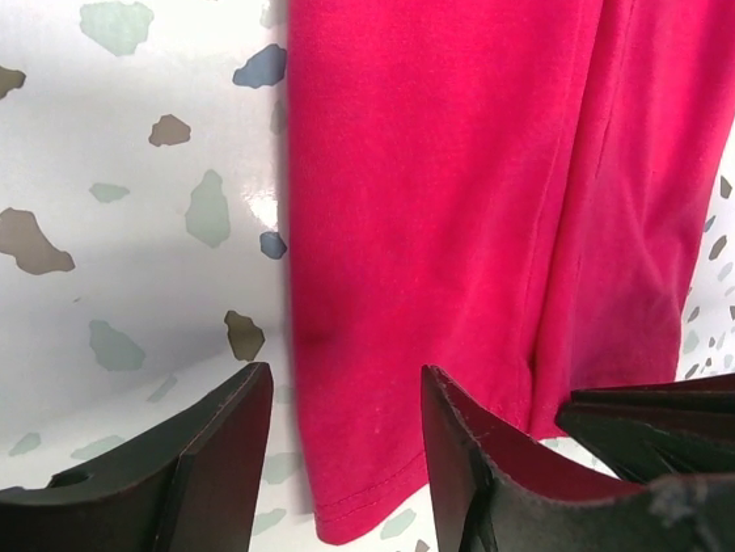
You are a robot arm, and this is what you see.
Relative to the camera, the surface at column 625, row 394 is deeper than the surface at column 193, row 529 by 0.132 m.
